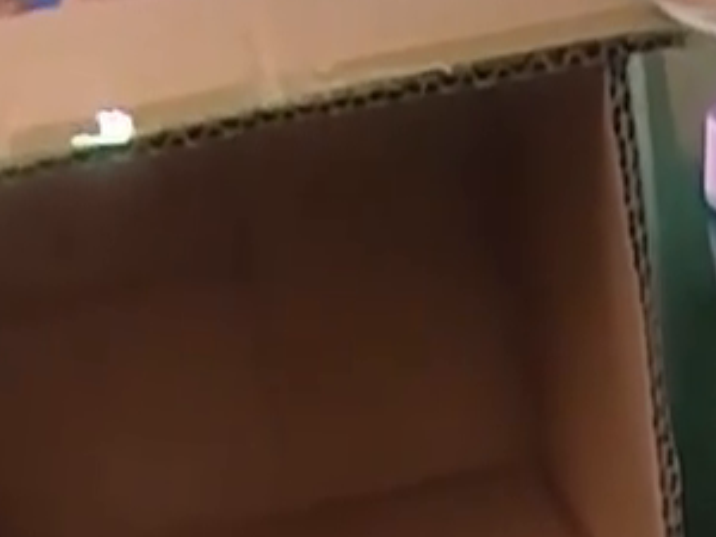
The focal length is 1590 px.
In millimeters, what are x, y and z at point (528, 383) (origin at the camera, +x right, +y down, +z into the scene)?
(61, 41, 564)

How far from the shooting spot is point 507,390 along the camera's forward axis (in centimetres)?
57.1

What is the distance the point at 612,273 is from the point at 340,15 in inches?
4.73

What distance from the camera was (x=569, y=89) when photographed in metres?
0.355

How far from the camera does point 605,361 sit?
1.768 feet

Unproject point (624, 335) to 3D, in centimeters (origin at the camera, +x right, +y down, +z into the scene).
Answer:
(8.8, 2.2, 52.3)

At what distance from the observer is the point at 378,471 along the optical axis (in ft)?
2.088

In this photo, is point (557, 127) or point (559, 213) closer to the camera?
point (557, 127)

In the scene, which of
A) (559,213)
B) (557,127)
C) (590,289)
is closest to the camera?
(557,127)

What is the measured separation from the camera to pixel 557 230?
0.456m

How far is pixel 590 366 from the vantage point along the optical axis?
21.44 inches

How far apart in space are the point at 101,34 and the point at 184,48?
3.0 cm

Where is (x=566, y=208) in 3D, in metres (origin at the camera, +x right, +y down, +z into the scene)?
(0.058, -0.016, 0.440)

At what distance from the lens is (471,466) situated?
62.0 cm

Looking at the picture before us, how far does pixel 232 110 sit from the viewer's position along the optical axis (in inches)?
12.94

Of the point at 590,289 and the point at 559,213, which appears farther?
the point at 590,289

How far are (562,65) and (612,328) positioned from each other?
0.194 metres

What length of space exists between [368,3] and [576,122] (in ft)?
0.457

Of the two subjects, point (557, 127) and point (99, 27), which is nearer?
point (557, 127)

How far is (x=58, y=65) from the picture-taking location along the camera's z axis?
1.933 ft

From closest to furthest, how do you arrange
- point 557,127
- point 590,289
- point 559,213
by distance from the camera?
point 557,127 → point 559,213 → point 590,289

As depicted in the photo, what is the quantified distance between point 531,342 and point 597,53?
0.210m

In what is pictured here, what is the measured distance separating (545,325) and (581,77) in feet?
0.620
